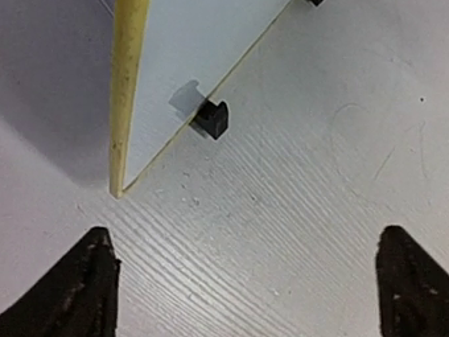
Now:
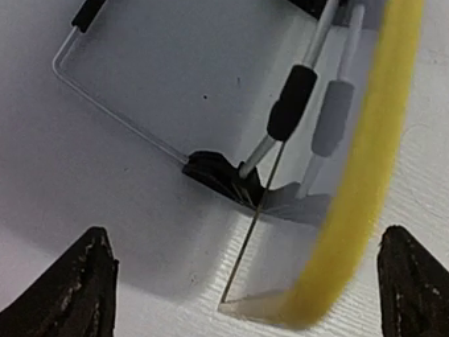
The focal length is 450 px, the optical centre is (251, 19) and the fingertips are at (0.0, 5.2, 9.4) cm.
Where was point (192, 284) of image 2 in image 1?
[99, 172]
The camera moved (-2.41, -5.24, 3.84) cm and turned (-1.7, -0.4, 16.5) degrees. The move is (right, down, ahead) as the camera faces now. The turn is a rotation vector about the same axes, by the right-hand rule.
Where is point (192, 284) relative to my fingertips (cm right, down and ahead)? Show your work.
In image 1: (99, 172)
Lens distortion: too large to triangulate
Depth by eye ≈ 22.4 cm
Right of the camera ≈ -3.4 cm
Down from the camera ≈ 15.1 cm
Offset = (right, down, depth) - fingertips = (-3.4, 15.1, 22.4) - (0.0, 5.2, 9.4) = (-3.4, 9.9, 13.0) cm
Would the fingertips close on that exact spot? no
